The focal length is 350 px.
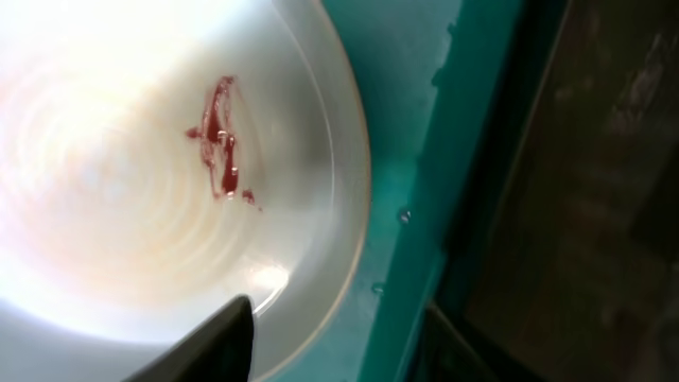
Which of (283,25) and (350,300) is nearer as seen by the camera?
(283,25)

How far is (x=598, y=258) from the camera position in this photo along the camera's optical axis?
0.123 m

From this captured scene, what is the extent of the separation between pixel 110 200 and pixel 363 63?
3.96 inches

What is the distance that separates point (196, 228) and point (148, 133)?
3.7 cm

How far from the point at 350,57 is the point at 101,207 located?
10.3 centimetres

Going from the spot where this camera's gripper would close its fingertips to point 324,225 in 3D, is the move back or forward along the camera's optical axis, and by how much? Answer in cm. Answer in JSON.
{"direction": "forward", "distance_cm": 2.7}

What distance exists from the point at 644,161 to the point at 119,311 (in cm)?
19.9

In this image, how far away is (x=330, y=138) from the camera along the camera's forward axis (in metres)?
0.114

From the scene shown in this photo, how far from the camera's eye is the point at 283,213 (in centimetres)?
12.3

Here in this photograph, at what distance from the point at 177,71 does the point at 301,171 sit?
5.1 cm

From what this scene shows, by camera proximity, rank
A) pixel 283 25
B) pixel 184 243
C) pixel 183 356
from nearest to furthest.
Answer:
pixel 183 356
pixel 283 25
pixel 184 243

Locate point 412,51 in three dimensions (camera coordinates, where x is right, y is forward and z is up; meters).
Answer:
(0.024, 0.110, 0.044)

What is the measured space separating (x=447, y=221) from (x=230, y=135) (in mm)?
81

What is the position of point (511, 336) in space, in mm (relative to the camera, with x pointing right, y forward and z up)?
(68, 133, -57)

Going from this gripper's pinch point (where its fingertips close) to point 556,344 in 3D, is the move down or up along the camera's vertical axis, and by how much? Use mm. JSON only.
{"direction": "down", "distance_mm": 26}

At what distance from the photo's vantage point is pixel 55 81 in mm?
113

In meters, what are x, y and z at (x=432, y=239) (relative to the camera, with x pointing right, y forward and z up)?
(0.035, 0.124, -0.018)

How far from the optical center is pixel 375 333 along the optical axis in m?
0.137

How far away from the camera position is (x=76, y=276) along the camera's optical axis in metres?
0.132

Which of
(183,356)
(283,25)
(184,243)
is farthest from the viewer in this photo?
(184,243)

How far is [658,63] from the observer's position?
107 mm

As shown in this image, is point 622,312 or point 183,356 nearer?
point 183,356

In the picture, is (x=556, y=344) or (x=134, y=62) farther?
(x=556, y=344)

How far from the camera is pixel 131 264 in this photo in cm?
13.0

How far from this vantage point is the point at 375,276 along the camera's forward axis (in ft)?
0.428

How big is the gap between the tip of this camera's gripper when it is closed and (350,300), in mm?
41

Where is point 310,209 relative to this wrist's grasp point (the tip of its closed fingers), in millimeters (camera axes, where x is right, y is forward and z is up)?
(-9, 26, 28)
